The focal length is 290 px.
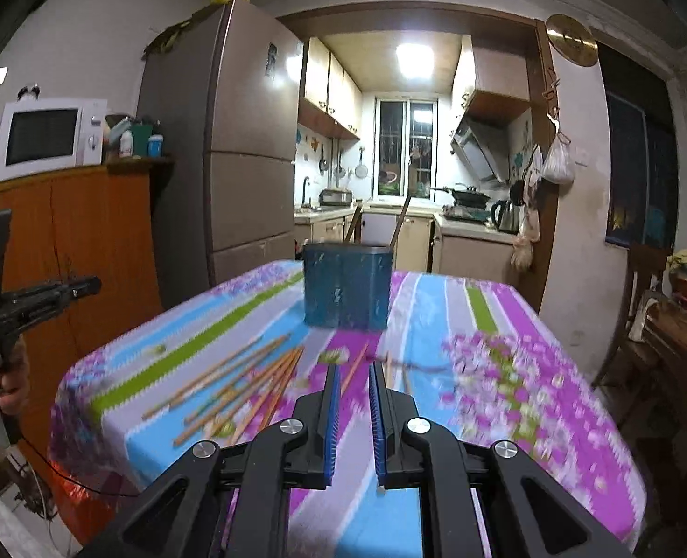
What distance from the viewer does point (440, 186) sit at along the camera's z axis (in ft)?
10.947

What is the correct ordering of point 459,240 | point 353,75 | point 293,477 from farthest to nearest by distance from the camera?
point 353,75 → point 459,240 → point 293,477

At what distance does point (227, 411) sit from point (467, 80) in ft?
7.173

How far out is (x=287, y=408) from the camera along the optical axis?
0.295 metres

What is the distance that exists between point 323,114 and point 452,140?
151.7 cm

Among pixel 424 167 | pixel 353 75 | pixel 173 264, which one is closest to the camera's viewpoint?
pixel 173 264

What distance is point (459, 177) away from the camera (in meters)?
3.146

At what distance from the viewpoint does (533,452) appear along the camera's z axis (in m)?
0.205

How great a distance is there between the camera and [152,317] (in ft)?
3.089

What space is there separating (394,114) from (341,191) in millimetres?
1322

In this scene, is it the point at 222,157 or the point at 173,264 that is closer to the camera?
the point at 222,157

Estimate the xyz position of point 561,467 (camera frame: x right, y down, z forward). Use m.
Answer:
(0.216, 0.183, 0.175)

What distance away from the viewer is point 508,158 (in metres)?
1.871

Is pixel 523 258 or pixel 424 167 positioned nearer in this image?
pixel 523 258

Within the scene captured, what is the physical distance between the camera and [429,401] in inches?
11.97

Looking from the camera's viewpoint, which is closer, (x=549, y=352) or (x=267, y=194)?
(x=549, y=352)

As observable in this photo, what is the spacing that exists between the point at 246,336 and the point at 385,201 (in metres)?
3.320

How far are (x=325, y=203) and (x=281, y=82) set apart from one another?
220.2cm

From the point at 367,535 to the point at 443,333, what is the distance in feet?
1.223

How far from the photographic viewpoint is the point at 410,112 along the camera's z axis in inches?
126.02

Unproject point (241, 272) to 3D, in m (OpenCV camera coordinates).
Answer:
(-0.403, -0.030, 1.082)

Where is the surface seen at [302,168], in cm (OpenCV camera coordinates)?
(-42.9, -114.1, 279.6)

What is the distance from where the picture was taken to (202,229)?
0.924 m
